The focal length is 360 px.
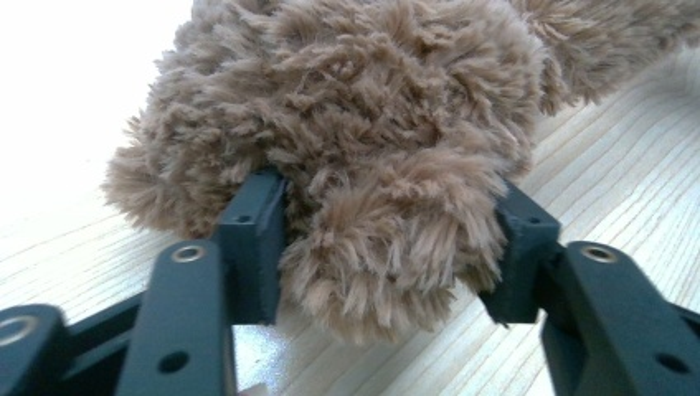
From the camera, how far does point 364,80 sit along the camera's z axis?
0.089m

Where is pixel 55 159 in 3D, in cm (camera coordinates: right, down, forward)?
(-14.8, -2.0, 17.8)

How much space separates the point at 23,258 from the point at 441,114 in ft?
0.581

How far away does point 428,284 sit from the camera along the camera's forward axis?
0.083 m

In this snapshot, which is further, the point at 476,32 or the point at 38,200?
the point at 38,200

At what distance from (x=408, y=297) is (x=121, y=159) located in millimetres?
100

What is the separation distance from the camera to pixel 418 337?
14.9cm

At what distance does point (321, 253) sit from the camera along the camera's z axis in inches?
3.45

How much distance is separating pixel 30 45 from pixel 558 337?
308 mm

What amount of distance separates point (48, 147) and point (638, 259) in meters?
0.306

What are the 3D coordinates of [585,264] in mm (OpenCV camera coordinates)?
(44, 13, 67)

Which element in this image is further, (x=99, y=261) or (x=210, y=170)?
(x=99, y=261)

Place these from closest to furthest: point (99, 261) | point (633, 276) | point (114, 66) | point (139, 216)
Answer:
point (633, 276), point (139, 216), point (99, 261), point (114, 66)

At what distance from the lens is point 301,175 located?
0.097m

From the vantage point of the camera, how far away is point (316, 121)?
93mm

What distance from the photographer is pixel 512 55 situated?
3.82 inches

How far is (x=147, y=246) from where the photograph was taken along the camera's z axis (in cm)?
15.8

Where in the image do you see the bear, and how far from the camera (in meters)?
(372,106), 0.090 meters
